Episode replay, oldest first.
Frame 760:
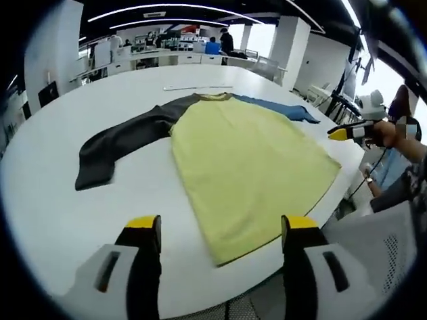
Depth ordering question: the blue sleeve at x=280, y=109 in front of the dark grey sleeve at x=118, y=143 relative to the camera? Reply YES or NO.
NO.
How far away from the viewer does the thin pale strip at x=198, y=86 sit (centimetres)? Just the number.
51
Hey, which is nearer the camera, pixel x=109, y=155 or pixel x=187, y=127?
pixel x=109, y=155
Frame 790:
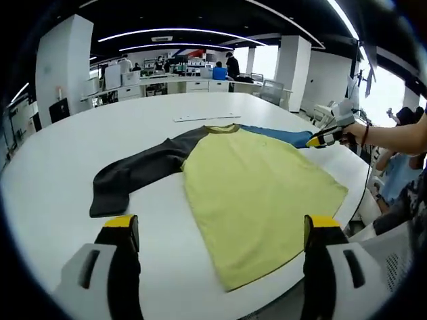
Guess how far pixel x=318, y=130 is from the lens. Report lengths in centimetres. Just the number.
61
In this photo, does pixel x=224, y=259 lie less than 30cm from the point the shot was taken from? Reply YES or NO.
YES.
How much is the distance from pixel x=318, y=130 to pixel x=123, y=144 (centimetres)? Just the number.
88
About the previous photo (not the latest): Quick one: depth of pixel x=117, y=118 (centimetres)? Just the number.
31
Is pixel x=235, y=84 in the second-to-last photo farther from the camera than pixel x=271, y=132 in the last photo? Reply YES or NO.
YES.
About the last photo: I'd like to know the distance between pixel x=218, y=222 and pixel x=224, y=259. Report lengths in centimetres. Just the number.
6
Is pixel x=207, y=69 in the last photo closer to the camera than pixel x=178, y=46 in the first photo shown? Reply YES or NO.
YES.
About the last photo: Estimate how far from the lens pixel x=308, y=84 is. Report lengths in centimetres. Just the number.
372
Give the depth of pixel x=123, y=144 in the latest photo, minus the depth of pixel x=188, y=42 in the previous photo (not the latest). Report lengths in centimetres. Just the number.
-365
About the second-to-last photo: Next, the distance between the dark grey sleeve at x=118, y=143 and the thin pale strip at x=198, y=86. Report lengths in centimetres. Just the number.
40
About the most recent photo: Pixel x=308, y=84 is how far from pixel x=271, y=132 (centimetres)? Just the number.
521
